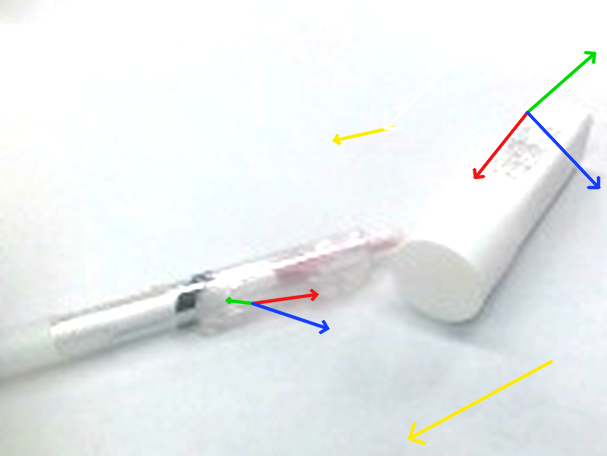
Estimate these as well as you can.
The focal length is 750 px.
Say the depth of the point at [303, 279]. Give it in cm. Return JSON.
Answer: {"value_cm": 20.0}
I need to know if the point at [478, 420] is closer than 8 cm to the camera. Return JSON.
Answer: {"value": false}
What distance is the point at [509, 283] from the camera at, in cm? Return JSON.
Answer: {"value_cm": 20.5}
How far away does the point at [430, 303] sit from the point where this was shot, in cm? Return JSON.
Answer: {"value_cm": 19.2}
